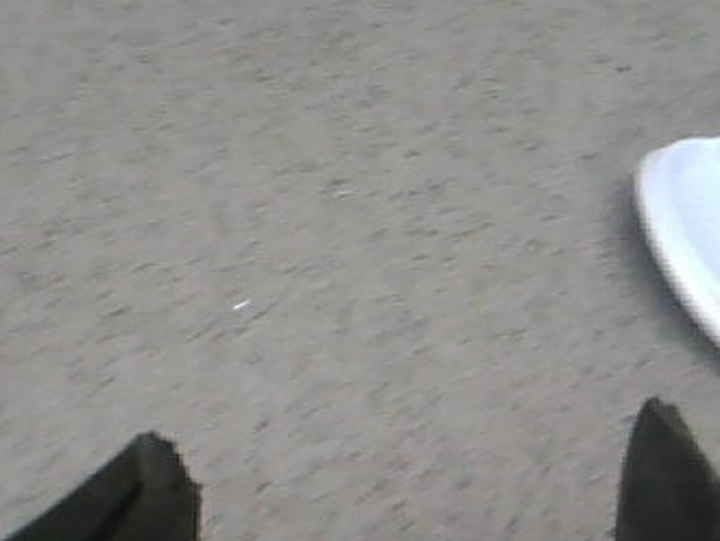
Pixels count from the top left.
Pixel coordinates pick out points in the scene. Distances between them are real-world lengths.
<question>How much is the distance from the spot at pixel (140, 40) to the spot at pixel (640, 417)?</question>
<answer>About 31 cm</answer>
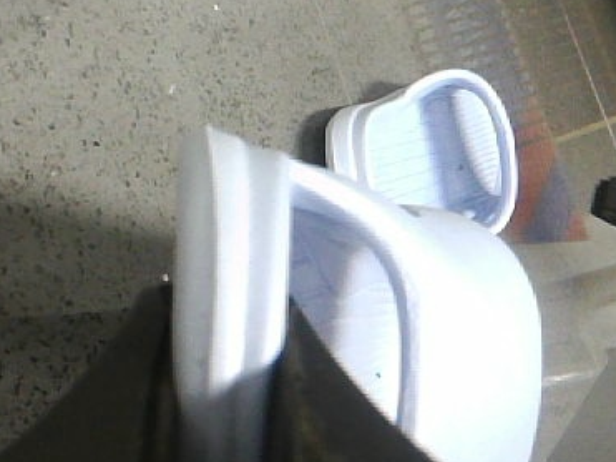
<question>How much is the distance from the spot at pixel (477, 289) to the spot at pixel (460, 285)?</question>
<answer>About 1 cm</answer>
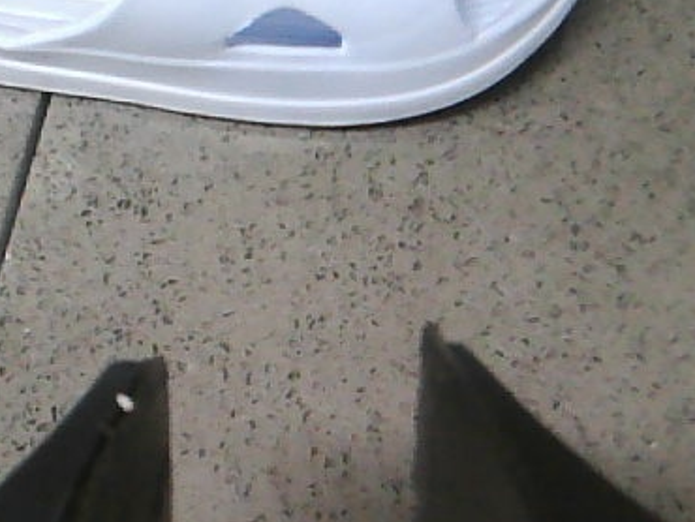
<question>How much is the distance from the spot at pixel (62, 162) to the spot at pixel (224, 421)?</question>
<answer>About 9 cm</answer>
